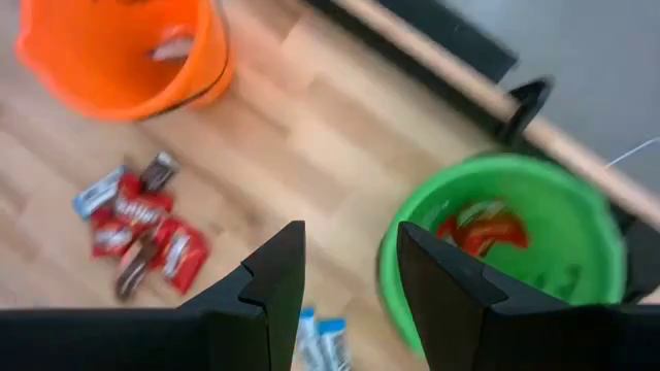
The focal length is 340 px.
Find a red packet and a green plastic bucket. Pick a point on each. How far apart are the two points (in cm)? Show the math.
Red packet: pixel (179, 240), depth ≈ 41.3 cm
Green plastic bucket: pixel (571, 263), depth ≈ 26.9 cm
Difference across the image ≈ 38.2 cm
Depth difference = 41.3 − 26.9 = 14.4 cm
Total distance = √(difference across the image² + depth difference²) = √(38.2² + 14.4²) = 40.8 cm
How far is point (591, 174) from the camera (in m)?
0.345
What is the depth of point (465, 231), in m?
0.325
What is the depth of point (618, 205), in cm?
33.9
